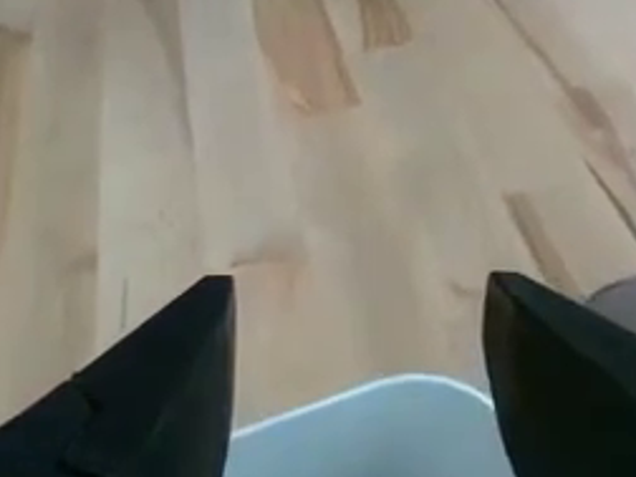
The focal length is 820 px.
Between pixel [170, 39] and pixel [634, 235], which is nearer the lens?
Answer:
pixel [634, 235]
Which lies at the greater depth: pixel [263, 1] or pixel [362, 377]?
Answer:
pixel [263, 1]
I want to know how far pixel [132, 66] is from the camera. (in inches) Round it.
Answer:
18 in
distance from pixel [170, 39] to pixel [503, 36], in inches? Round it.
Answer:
8 in
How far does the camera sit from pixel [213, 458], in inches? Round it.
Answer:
4 in
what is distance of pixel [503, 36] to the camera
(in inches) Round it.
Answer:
18 in
